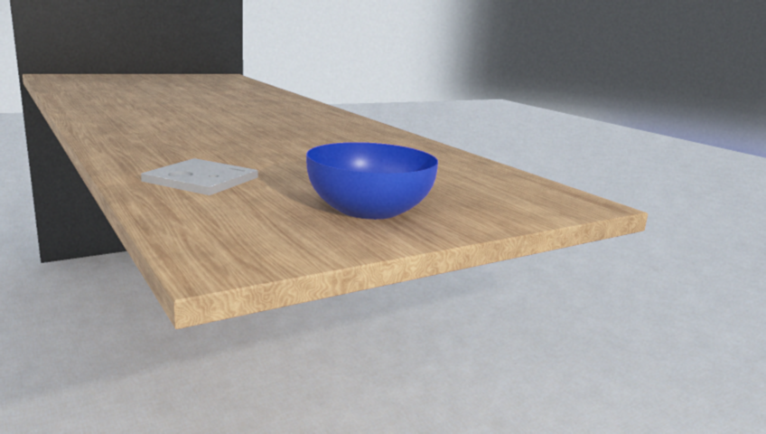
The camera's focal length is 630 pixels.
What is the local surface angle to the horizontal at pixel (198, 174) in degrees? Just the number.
0

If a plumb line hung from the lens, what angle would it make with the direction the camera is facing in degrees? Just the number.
72

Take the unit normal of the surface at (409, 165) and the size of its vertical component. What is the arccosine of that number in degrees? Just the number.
76

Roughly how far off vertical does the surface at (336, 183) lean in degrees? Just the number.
8

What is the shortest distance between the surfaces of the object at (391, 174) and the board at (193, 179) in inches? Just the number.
5.2

